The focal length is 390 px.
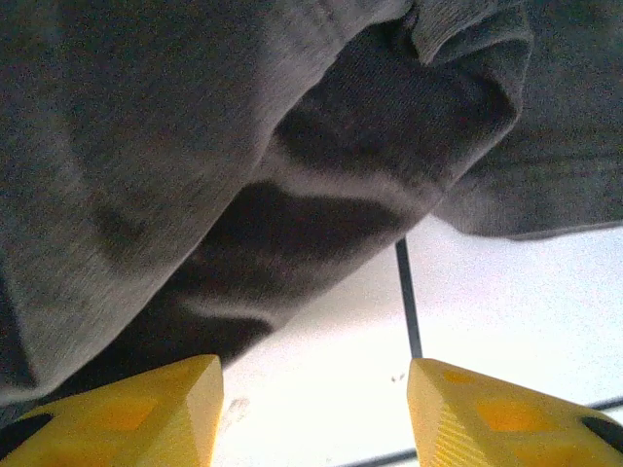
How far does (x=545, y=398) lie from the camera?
70mm

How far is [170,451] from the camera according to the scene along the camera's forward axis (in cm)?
6.2

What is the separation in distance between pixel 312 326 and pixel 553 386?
0.092m

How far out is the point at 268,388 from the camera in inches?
4.99

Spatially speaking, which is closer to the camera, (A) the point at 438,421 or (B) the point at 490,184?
(A) the point at 438,421

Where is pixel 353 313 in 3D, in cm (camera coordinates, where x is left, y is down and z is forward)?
(-1.5, 2.6, 12.7)

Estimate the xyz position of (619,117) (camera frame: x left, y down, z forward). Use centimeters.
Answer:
(-10.4, -4.0, 12.8)

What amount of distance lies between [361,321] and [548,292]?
68 millimetres

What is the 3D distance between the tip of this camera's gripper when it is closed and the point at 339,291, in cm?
3.7

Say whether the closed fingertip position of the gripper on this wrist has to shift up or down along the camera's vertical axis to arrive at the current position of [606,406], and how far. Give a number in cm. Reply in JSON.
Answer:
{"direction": "down", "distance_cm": 2.9}

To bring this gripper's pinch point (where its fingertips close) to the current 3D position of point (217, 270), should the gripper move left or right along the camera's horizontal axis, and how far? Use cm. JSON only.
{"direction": "left", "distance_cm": 2.6}

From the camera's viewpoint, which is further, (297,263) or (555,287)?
(555,287)

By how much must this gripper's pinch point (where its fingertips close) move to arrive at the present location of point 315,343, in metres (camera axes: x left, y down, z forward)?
(-0.001, 0.001, 0.033)

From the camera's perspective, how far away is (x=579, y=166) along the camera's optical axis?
127 mm

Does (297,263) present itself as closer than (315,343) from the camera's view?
Yes

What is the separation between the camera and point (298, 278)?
0.346 feet

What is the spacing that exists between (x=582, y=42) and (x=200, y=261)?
137mm

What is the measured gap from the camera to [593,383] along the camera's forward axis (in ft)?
0.460

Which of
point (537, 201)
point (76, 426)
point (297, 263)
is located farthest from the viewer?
point (537, 201)

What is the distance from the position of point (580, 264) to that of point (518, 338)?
0.112ft

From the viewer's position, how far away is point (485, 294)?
13.2 centimetres

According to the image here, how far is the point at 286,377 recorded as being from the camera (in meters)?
0.127

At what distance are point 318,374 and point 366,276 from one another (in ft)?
0.119

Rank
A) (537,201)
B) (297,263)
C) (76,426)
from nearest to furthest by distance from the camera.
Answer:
(76,426) → (297,263) → (537,201)

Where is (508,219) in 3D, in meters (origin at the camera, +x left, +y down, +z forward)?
(-0.064, -0.005, 0.124)

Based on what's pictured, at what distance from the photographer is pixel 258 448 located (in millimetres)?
129

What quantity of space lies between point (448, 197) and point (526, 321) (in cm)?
5.5
